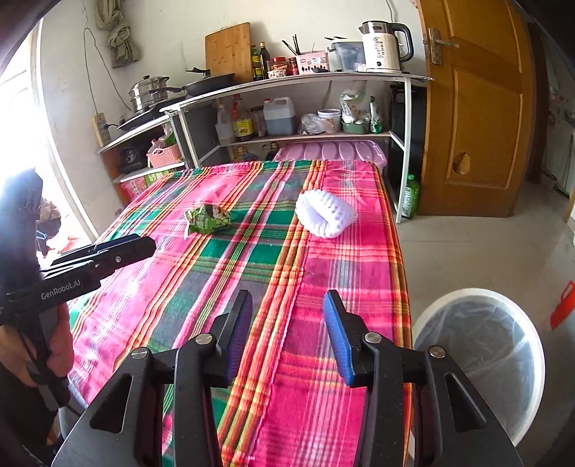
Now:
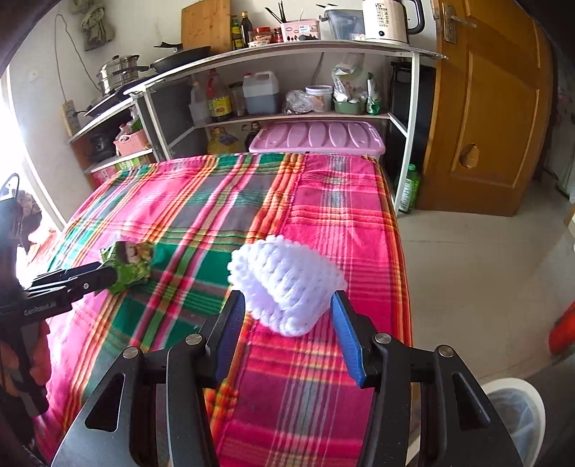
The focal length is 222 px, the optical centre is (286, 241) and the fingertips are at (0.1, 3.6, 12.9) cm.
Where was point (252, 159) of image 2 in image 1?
[289, 164]
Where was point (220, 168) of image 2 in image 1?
[266, 169]
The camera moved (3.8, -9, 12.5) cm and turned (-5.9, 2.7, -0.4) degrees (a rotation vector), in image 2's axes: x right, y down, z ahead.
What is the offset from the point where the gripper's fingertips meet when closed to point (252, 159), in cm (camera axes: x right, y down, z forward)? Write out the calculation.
In image 1: (289, 164)
Lens distortion: too large to triangulate
Depth by eye ≈ 31.6 cm
Right of the camera ≈ -5.0 cm
Down from the camera ≈ -12.4 cm
Offset = (right, down, depth) − fingertips = (-5.0, -12.4, 31.6) − (0.1, 3.6, 12.9) = (-5.1, -16.0, 18.7) cm
If I closed now, would that point be between the fingertips? no
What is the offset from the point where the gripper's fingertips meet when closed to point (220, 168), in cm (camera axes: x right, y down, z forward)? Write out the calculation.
In image 1: (266, 169)
Lens distortion: too large to triangulate
Depth by eye ≈ 32.0 cm
Right of the camera ≈ -10.1 cm
Down from the camera ≈ -11.4 cm
Offset = (right, down, depth) − fingertips = (-10.1, -11.4, 32.0) − (0.1, 3.6, 12.9) = (-10.2, -15.0, 19.1) cm
If I closed now, would that point be between the fingertips? no
